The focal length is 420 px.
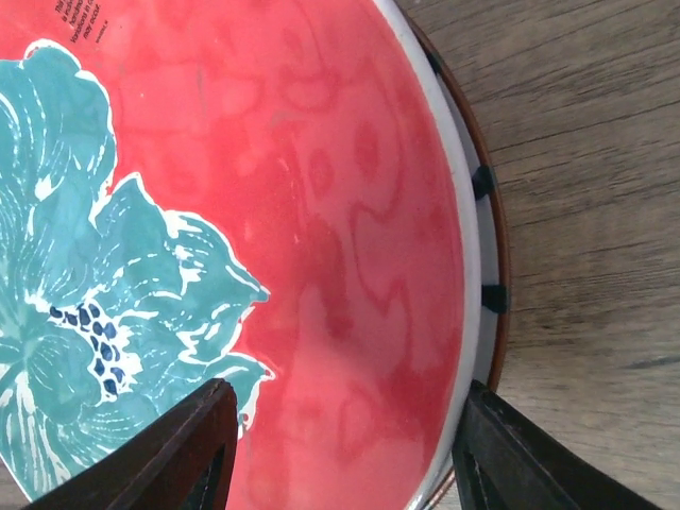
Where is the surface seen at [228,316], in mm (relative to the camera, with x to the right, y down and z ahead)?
(-35, 20, 133)

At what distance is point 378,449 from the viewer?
10.4 centimetres

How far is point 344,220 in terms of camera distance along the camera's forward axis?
0.109m

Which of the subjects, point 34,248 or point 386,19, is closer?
point 386,19

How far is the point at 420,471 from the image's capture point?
9.4 centimetres

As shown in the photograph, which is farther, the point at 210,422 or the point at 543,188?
the point at 543,188

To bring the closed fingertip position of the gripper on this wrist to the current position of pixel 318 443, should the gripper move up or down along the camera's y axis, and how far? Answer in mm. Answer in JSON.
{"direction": "down", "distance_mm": 20}

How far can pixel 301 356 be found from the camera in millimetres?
121

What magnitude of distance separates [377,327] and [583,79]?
0.078m

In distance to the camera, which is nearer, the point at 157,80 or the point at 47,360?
the point at 157,80

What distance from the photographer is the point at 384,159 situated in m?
0.098

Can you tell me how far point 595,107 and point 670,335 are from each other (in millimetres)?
56

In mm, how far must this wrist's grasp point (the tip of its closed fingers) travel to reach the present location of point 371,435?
18

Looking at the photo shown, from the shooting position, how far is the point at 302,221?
0.117 metres

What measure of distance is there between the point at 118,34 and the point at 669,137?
0.520 ft

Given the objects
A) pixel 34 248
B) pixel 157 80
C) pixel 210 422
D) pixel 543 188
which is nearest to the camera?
pixel 210 422

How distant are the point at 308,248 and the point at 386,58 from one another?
53mm

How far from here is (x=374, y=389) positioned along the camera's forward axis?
106mm

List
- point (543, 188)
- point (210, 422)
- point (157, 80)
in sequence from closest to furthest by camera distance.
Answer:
point (210, 422) < point (543, 188) < point (157, 80)

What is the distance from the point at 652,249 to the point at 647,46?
0.152 ft

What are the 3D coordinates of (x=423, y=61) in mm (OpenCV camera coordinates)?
(18, -40, 85)

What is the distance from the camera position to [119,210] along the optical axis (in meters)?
0.148

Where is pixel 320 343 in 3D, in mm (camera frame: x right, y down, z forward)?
(-5, 25, 117)

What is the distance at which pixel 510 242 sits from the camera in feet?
0.357

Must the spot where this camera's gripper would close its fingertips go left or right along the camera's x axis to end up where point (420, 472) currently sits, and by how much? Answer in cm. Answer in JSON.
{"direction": "right", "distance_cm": 1.7}

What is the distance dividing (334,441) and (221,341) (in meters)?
0.048

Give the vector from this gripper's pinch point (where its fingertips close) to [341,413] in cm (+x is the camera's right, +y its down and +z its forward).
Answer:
(-0.1, 0.9, 1.8)
